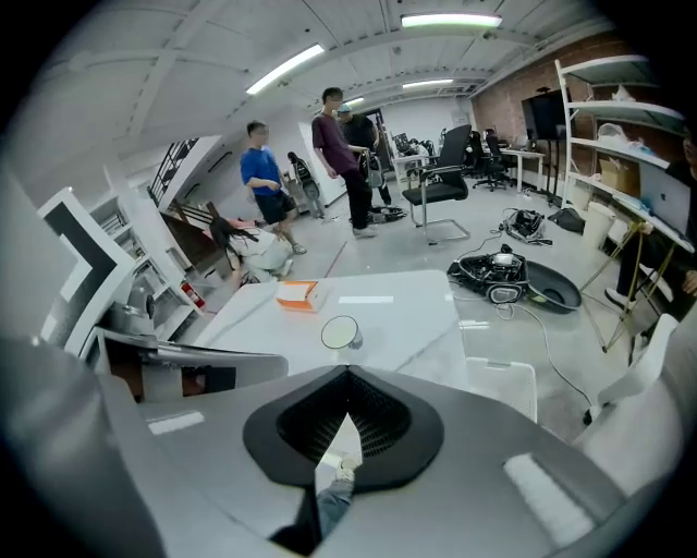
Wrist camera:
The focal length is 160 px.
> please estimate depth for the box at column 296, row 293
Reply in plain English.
From the lens, the box at column 296, row 293 is about 0.48 meters away.
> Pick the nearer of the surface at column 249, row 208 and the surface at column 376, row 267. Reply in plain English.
Of the surface at column 249, row 208 and the surface at column 376, row 267, the one in front from the camera's view is the surface at column 376, row 267.
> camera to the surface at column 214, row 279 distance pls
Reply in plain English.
In this image, the depth of the surface at column 214, row 279 is roughly 2.12 meters.
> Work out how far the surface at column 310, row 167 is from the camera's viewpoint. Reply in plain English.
From the viewpoint of this photo, the surface at column 310, row 167 is 3.53 meters away.
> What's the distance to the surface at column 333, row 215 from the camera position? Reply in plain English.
Looking through the camera, the surface at column 333, row 215 is about 3.20 meters away.
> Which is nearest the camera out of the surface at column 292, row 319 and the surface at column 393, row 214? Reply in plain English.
Comparing how far the surface at column 292, row 319 and the surface at column 393, row 214 are from the camera, the nearer is the surface at column 292, row 319.
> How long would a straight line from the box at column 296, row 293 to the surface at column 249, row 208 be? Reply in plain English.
Straight-line distance, the box at column 296, row 293 to the surface at column 249, row 208: 5.33 meters.
